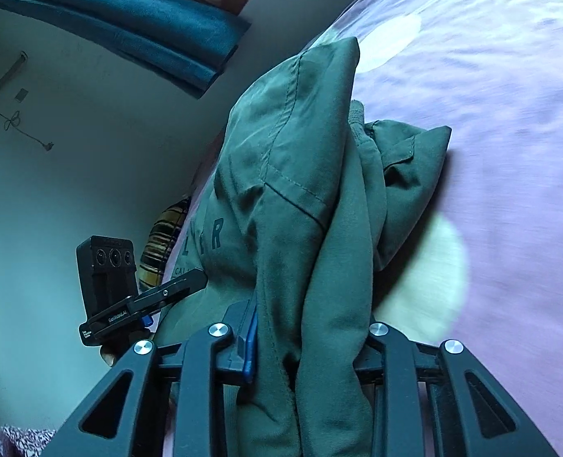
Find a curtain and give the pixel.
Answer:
(128, 25)

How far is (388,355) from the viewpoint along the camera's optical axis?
2.52 inches

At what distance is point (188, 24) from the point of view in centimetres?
52.7

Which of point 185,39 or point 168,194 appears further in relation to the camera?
point 168,194

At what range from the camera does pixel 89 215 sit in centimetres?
100.6

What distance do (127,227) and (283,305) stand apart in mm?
1308

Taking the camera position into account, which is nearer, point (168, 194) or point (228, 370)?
point (228, 370)

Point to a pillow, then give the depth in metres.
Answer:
(165, 242), 0.896 metres

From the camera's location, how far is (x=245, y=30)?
1.937 ft

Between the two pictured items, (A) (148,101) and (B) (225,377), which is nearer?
(B) (225,377)

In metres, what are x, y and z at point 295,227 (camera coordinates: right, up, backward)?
(0.005, 0.000, -0.090)

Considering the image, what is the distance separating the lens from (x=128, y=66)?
31.25 inches

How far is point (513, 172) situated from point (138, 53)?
89.5 cm

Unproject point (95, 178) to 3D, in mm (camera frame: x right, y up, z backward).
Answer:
(-963, 247, -1018)

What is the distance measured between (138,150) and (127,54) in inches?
26.56

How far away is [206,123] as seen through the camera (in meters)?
1.102

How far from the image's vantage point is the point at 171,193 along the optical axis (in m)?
1.272

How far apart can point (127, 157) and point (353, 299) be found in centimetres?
140.3

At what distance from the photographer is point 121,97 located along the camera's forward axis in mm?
1003
